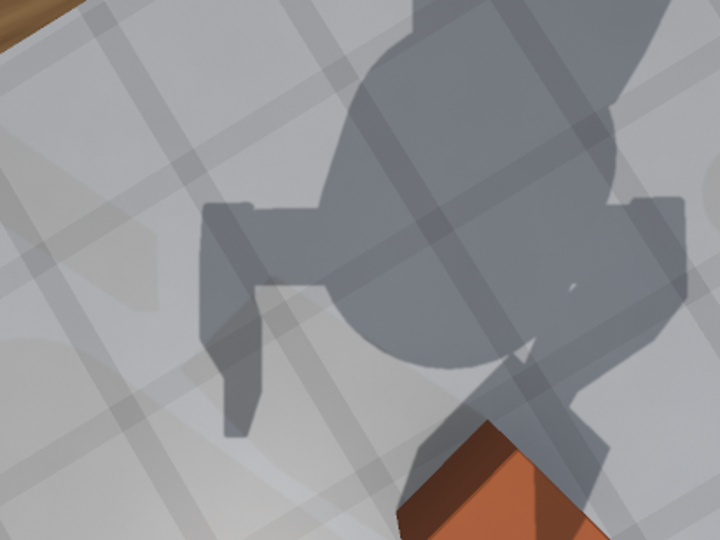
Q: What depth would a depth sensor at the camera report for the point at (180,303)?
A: ~22.3 cm
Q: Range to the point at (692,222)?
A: ~22.6 cm
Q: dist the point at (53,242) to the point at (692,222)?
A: ~20.8 cm
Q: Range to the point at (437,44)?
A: ~22.7 cm
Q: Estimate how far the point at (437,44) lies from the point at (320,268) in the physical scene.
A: ~8.3 cm
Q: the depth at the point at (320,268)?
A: ~22.4 cm
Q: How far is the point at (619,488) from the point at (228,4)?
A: ~20.1 cm
